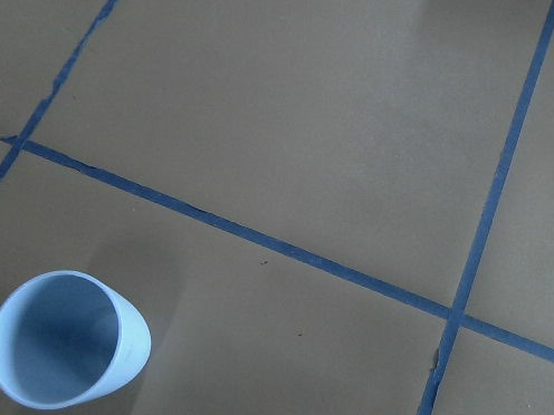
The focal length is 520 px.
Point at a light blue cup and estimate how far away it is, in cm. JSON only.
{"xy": [68, 341], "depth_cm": 38.4}
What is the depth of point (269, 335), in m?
0.403
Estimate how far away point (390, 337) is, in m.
0.404
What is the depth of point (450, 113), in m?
0.466
